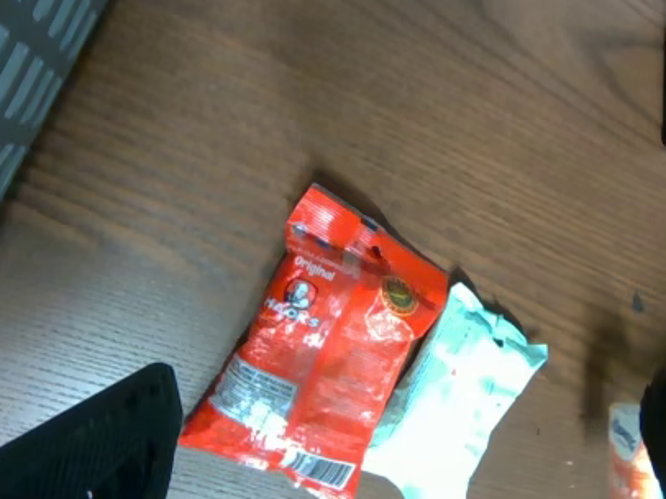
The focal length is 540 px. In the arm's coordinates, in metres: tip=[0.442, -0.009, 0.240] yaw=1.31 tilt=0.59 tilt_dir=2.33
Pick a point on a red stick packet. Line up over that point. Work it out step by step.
Red stick packet: pixel (289, 416)
Spot straight below the gripper: (276, 279)
Offset right in the image ~ 0.008 m
Offset up in the image ~ -0.076 m
Image right, in the arm's axes = (cos(yaw), sin(yaw)) = (cos(1.31), sin(1.31)) = (0.258, 0.966)
Image up, in the arm's axes = (-sin(yaw), cos(yaw)) = (-0.966, 0.258)
Move = offset right * image right + offset up * image up = 0.008 * (0.258, 0.966) + (-0.076) * (-0.966, 0.258) = (0.075, -0.012) m
New position = tip + move = (0.442, -0.009) + (0.075, -0.012) = (0.517, -0.021) m
Distance to move = sqrt(0.075**2 + (-0.012)**2) = 0.076 m
Lined up already (within 0.02 m)? 0.076 >= 0.02, so no
